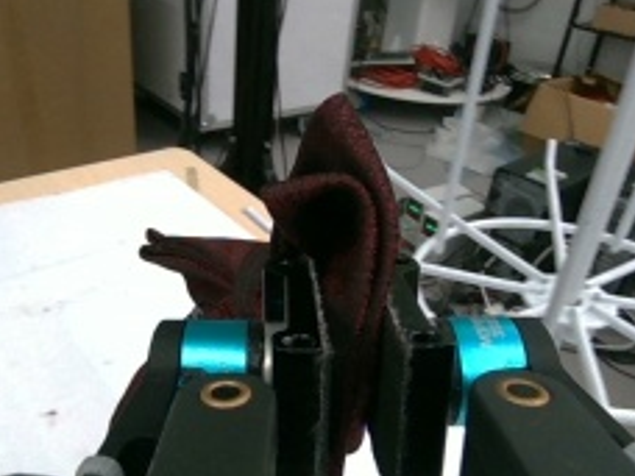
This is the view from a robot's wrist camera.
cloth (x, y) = x=338, y=221
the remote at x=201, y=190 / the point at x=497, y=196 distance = no remote in this image
